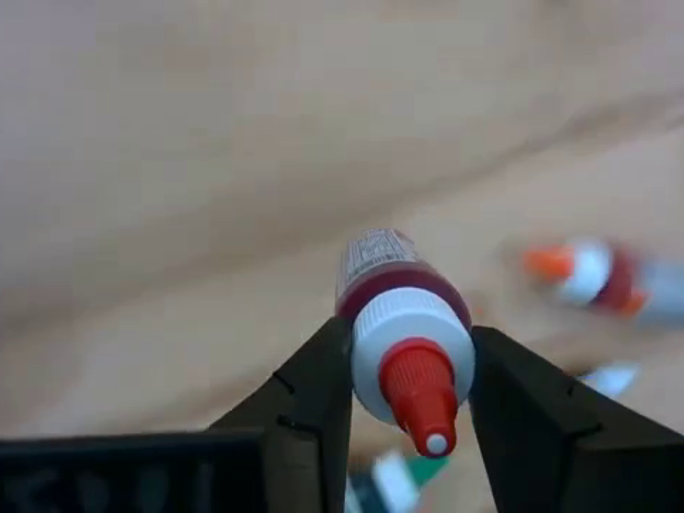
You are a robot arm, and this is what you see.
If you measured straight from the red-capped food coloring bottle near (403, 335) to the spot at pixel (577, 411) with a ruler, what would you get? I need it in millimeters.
37 mm
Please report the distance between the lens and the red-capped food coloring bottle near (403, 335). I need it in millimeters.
92 mm
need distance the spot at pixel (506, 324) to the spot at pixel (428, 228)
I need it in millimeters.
69 mm
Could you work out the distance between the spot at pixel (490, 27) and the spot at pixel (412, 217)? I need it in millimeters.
99 mm
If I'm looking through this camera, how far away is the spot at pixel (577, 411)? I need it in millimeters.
63 mm
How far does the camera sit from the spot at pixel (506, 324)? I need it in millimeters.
244 mm
